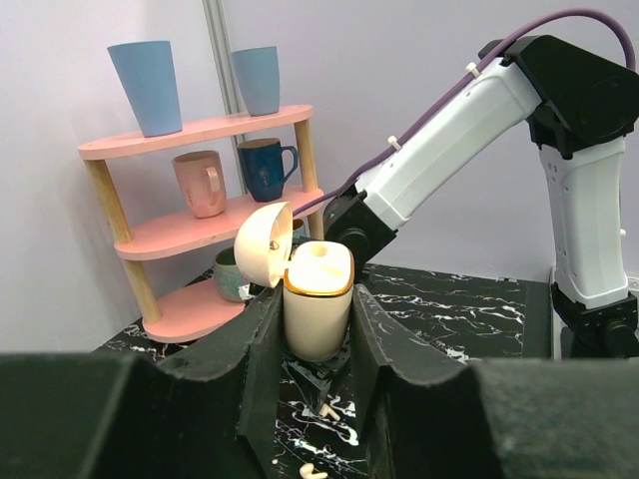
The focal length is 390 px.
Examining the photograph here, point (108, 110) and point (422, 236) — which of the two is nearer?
point (108, 110)

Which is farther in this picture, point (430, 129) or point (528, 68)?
point (430, 129)

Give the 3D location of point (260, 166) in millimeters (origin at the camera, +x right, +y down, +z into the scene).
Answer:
(-114, -145, 731)

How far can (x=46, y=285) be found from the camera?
638mm

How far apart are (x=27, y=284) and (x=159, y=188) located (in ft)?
0.988

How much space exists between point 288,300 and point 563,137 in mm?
353

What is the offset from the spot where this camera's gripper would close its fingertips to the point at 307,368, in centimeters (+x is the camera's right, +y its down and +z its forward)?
(-1.5, 13.0, 31.2)

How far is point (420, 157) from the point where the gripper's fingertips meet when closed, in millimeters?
265

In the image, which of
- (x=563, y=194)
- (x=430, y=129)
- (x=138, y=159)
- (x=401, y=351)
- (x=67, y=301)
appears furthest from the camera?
(x=138, y=159)

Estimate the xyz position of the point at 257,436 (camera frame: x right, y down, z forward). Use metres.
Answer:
(-0.013, 0.040, 0.080)

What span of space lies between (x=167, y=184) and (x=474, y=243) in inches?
26.62

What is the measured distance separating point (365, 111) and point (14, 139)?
0.619 m

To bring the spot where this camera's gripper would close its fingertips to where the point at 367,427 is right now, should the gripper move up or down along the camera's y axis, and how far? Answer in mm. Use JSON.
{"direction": "down", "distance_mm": 19}

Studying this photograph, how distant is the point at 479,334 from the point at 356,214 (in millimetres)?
383

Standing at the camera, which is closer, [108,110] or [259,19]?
[108,110]

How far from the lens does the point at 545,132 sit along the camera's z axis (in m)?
0.391

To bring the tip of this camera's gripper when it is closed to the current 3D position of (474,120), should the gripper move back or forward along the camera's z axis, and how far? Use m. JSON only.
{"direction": "forward", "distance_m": 0.209}

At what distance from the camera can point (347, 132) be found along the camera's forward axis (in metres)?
0.860

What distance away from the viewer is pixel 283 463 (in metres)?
0.470

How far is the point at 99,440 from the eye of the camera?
3.0cm

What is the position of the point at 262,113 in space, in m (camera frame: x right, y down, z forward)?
(-0.103, -0.228, 0.681)

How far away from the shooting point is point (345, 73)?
80.8cm

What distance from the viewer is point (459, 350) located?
609 mm

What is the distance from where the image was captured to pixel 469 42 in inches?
27.25

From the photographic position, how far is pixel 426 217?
86.4 cm

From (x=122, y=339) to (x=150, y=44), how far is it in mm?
526

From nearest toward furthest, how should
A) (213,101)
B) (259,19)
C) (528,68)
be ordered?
(528,68), (259,19), (213,101)
